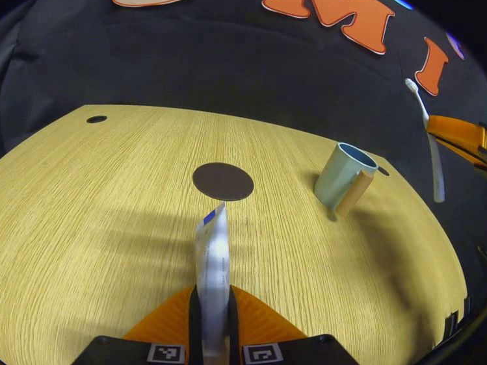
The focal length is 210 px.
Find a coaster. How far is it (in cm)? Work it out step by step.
Location: (223, 182)
Opposite edges: (192, 174), (253, 189)
Apparent span = √((253 − 192)² + (189 − 174)²) = 63 px
Physical span ≈ 9.5 cm
Depth = focal length × physical span / apparent span = 210 × 9.5 / 63 = 31.7 cm
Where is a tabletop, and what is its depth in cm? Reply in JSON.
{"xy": [57, 221], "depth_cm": 19.9}
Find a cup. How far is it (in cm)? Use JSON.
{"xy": [343, 171], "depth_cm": 25.7}
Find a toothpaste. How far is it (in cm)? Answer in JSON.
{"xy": [212, 252], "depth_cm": 13.4}
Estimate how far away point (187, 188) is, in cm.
28.5
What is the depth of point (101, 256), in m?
0.182
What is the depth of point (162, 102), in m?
0.509
